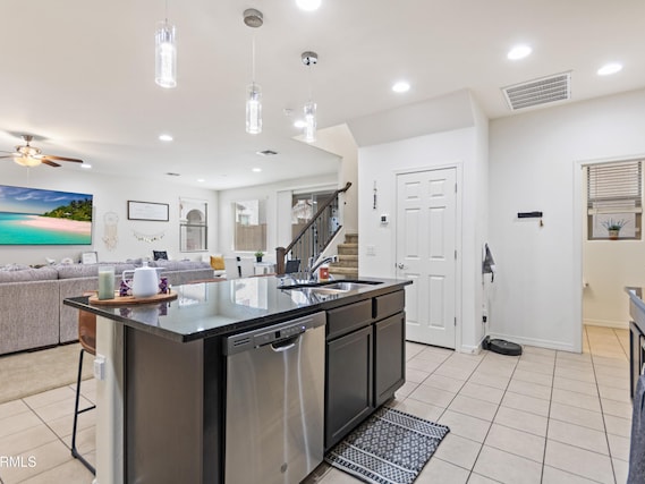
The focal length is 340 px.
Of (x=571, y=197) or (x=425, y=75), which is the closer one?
(x=425, y=75)

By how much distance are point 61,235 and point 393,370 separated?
24.8 feet

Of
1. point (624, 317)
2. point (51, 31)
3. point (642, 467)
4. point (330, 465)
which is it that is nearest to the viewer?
point (642, 467)

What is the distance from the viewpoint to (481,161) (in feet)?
13.2

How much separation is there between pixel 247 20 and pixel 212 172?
5.66 metres

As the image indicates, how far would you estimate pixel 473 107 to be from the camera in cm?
367

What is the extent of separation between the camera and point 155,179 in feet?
27.8

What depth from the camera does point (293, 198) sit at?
8528mm

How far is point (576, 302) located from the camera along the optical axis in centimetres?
389

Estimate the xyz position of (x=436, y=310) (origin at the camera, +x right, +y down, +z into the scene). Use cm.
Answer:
(136, 81, 407)

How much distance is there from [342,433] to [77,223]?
25.2 feet

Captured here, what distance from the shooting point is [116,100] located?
370 cm

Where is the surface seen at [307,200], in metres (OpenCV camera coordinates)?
(-0.37, -1.04, 8.39)

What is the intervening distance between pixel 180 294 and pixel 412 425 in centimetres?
176

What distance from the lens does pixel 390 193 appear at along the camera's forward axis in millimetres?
4424

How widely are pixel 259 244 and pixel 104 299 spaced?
24.9 ft

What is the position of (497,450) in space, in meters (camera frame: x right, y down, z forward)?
(1.05, 1.26, 2.08)

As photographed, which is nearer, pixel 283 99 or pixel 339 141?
pixel 283 99

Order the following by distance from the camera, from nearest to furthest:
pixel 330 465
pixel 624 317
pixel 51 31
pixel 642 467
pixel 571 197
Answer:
pixel 642 467 < pixel 330 465 < pixel 51 31 < pixel 571 197 < pixel 624 317

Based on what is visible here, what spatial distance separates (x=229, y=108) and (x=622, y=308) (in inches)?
233

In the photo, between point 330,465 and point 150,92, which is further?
point 150,92

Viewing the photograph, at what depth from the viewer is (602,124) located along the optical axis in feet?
12.3

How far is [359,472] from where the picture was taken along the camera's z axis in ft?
6.07
